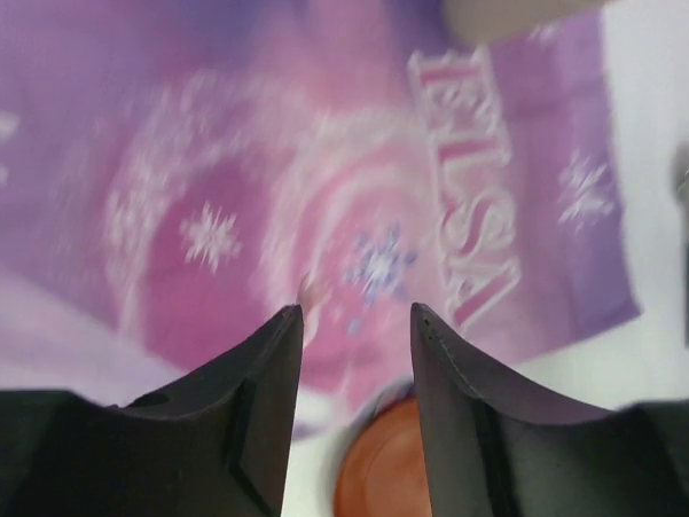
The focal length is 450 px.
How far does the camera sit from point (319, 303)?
1.138 feet

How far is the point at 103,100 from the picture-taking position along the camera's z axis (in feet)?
0.965

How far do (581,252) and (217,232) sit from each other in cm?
32.5

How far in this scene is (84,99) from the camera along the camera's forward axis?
29.1cm

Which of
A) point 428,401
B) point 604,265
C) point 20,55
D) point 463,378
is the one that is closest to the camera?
point 463,378

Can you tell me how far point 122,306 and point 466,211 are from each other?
0.272 meters

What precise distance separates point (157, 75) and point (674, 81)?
1.528 feet

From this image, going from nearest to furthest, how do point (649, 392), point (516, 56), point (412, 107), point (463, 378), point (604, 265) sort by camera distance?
point (463, 378), point (412, 107), point (516, 56), point (604, 265), point (649, 392)

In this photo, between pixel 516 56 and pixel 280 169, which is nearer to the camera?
pixel 280 169

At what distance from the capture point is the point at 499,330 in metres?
0.398

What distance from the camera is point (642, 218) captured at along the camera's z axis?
17.06 inches

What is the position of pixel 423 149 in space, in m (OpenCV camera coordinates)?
(0.063, -0.086, 0.353)

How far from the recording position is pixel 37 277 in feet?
0.966

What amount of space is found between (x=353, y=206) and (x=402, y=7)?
15.7cm

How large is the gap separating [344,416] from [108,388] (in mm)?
176

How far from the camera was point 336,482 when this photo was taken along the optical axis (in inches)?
14.72

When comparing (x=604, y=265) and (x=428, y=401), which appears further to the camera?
(x=604, y=265)

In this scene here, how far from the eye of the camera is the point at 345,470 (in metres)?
0.372

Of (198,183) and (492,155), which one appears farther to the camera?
(492,155)

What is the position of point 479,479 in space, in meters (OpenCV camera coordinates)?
(0.021, 0.034, 0.069)

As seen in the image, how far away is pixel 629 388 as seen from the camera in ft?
1.495

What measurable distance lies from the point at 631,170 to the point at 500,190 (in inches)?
5.97

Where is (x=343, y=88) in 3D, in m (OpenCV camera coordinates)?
(-0.001, -0.126, 0.333)
